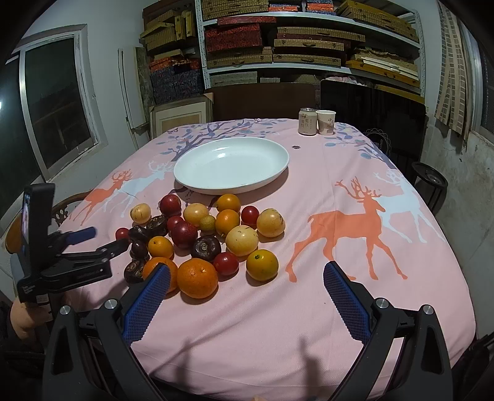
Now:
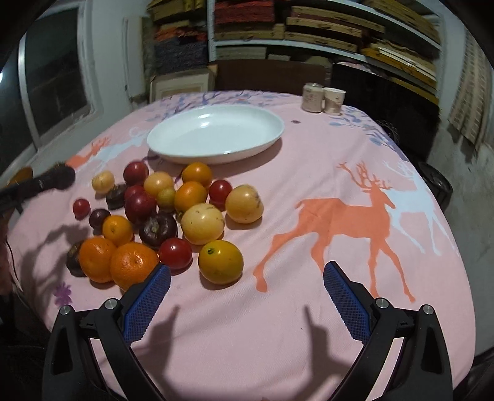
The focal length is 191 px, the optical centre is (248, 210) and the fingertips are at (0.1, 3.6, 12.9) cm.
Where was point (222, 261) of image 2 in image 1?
[265, 263]
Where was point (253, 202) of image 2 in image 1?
[278, 221]
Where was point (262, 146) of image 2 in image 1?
[275, 175]
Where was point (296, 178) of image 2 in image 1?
[304, 198]
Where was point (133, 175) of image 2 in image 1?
[169, 206]
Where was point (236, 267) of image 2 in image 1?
[275, 266]
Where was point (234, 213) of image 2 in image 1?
[265, 230]
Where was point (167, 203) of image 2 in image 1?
[210, 228]
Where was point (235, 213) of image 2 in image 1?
[265, 230]
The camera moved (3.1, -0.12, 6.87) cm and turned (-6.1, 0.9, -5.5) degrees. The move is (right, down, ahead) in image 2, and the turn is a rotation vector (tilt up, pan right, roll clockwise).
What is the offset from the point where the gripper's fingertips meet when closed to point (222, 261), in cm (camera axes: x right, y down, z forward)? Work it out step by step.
In image 1: (265, 263)
Lens distortion: small
With the camera's turn undone = (265, 263) rotated by (6.1, -0.9, 5.5) degrees = (258, 243)
Parallax in x = 258 − 222 = 36 px
Pixels from centre = 258 − 248 = 10 px
Depth = (focal length × move right − pixels from centre × move ahead) ÷ parallax = (191 × 3.1 − 10 × 6.87) ÷ 36 = (592.1 − 68.7) ÷ 36 = 523.4 ÷ 36 = 14.5 cm
Right of the camera ≈ -2.1 cm
Down from the camera ≈ 4.0 cm
From the fingertips = (right, down, depth) − fingertips = (-2.1, 4.0, 14.5) − (0.1, 3.6, 12.9) = (-2.2, 0.4, 1.6) cm
If I closed now, would that point be between the fingertips? maybe
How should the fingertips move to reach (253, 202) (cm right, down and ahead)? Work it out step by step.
In image 1: (278, 221)
Lens distortion: small
With the camera's turn undone = (278, 221) rotated by (6.1, -0.9, 5.5) degrees = (275, 203)
Parallax in x = 275 − 253 = 22 px
Pixels from centre = 275 − 248 = 27 px
Depth = (focal length × move right − pixels from centre × move ahead) ÷ parallax = (191 × 3.1 − 27 × 6.87) ÷ 22 = (592.1 − 185.49) ÷ 22 = 406.61 ÷ 22 = 18.5 cm
Right of the camera = (x − centre x) × depth ÷ focal length = (253 − 248) × 18.5 ÷ 191 = 0.5 cm
Down from the camera = (y − centre y) × depth ÷ focal length = (202 − 210) × 18.5 ÷ 191 = -0.8 cm
From the fingertips = (right, down, depth) − fingertips = (0.5, -0.8, 18.5) − (0.1, 3.6, 12.9) = (0.4, -4.4, 5.6) cm
If I closed now, would that point be between the fingertips? no
